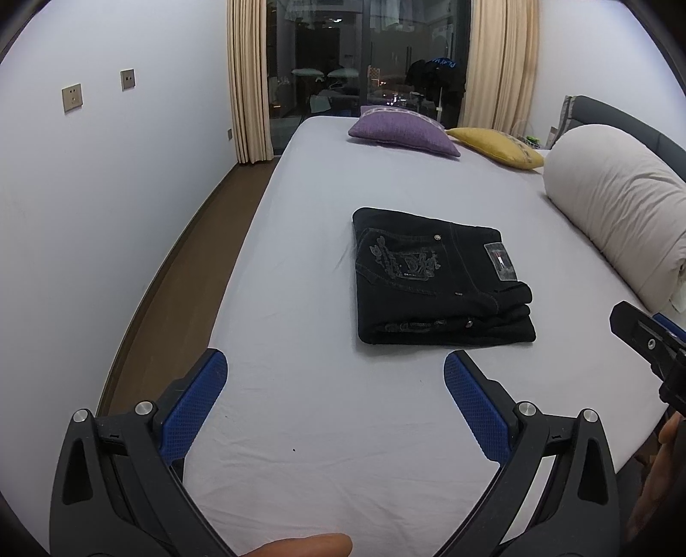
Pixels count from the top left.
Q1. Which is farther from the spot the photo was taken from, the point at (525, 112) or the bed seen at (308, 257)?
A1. point at (525, 112)

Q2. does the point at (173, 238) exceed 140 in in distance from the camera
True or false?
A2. false

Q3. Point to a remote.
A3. can't see any remote

